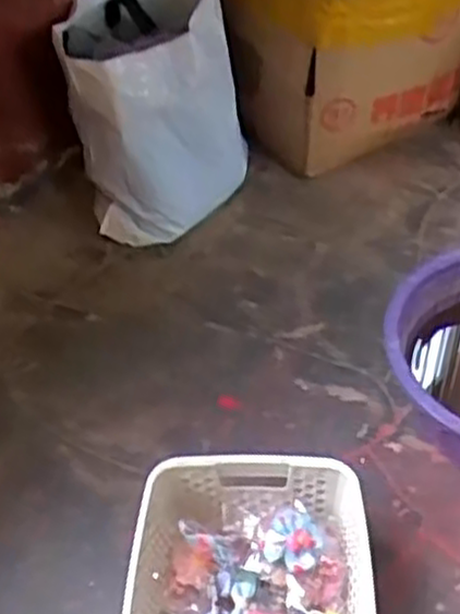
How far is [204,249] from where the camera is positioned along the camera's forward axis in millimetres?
1141

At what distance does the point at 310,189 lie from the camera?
1.205 metres

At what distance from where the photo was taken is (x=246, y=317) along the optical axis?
104.6cm

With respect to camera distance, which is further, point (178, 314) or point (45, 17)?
point (45, 17)

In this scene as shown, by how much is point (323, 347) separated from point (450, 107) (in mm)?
497

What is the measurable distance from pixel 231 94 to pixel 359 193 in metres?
0.240

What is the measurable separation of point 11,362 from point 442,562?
0.560 meters

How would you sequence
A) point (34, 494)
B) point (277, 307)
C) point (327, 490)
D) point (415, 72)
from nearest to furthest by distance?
point (327, 490) → point (34, 494) → point (277, 307) → point (415, 72)

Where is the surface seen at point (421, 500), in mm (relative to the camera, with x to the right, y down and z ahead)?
(195, 196, 809)

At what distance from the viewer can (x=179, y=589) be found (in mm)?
701

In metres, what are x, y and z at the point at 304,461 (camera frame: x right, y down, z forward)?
(0.067, 0.140, 0.717)

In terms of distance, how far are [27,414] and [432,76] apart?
0.745m

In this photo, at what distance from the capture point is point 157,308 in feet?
3.586

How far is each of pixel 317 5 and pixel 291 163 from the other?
0.248 meters

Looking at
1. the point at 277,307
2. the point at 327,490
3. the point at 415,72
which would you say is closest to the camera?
the point at 327,490

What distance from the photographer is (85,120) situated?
3.568 ft

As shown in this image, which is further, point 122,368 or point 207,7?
point 207,7

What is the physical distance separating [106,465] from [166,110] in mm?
457

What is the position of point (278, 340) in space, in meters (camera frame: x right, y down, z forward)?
(0.060, 0.042, 0.996)

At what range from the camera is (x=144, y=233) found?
114.6 centimetres

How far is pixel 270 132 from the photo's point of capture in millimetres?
1258

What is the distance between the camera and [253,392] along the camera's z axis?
3.011ft

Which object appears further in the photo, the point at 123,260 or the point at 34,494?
the point at 123,260
